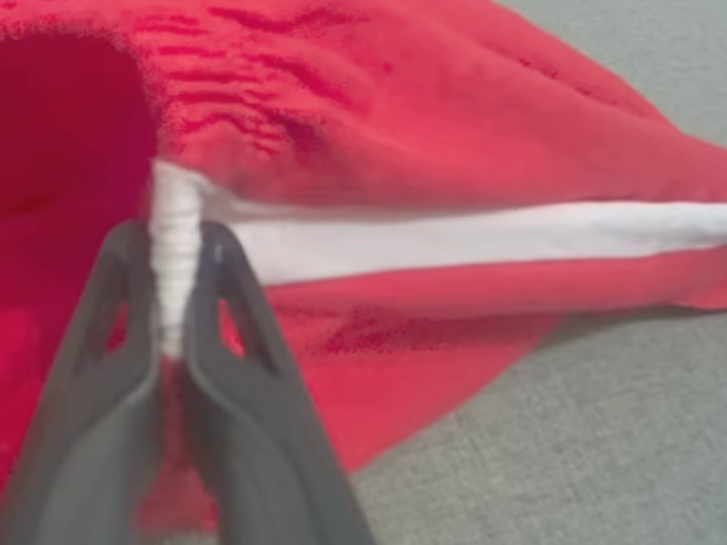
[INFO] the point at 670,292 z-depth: 24.2 cm
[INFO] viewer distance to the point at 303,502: 6.9 cm
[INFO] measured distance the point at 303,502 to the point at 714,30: 41.8 cm
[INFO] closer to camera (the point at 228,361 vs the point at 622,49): the point at 228,361
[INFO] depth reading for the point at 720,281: 26.3 cm
